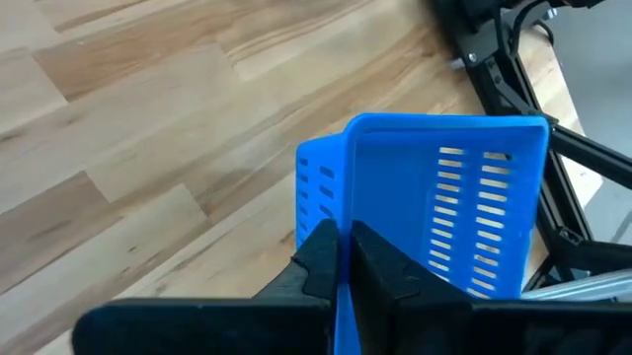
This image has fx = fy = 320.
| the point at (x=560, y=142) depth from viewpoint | 14.7 inches |
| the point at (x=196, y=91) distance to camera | 10.4 inches |
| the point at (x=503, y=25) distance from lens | 14.7 inches |
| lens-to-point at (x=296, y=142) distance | 11.9 inches |
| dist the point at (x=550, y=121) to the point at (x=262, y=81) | 13.5 inches |
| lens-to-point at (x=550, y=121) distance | 14.9 inches |
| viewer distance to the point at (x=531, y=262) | 18.0 inches |
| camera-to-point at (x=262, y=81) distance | 11.4 inches |
